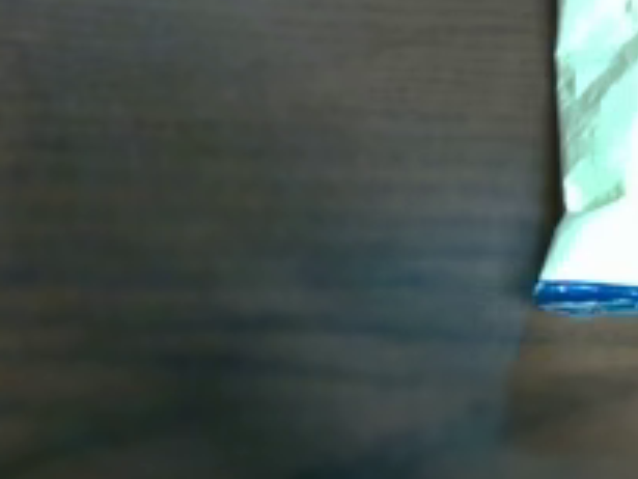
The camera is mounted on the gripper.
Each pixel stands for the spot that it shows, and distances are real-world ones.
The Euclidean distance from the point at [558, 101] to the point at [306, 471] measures 90 mm.
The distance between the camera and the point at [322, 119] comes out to 210 mm.
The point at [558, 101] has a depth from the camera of 205 mm.
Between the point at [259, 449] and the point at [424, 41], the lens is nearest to the point at [259, 449].
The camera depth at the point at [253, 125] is 208 mm.
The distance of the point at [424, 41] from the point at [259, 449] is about 95 mm.
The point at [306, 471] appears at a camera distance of 176 mm.
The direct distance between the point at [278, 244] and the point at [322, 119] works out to 29 mm.
